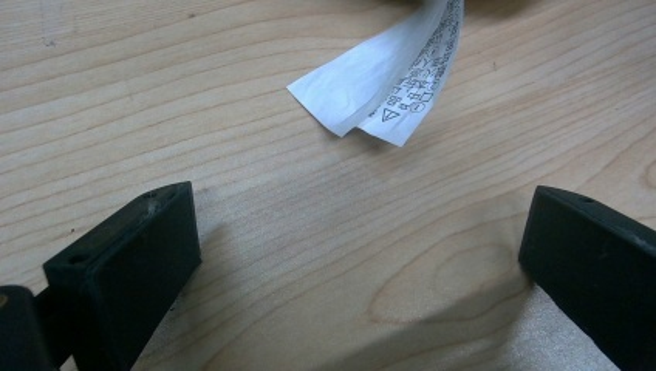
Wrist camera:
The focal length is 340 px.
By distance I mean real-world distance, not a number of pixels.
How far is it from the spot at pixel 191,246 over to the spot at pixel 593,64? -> Just about 15.6 cm.
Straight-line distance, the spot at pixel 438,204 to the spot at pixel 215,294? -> Roughly 7.0 cm.
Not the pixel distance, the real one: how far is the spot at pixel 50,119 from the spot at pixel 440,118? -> It comes to 13.6 cm.
